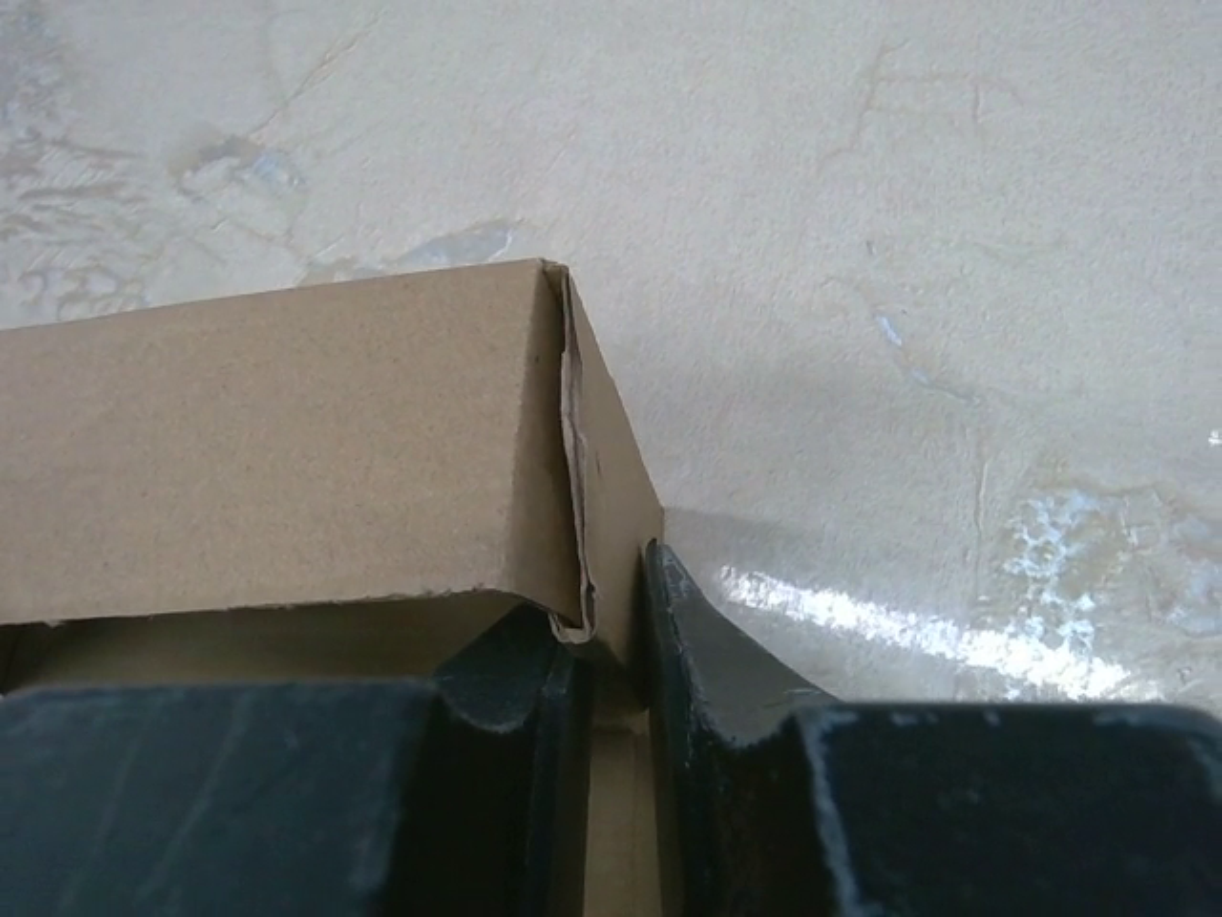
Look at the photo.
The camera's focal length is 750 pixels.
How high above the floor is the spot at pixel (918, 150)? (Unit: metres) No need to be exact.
0.00 m
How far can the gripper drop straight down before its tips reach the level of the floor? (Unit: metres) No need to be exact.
0.03 m
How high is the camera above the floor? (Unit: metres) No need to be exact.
0.17 m
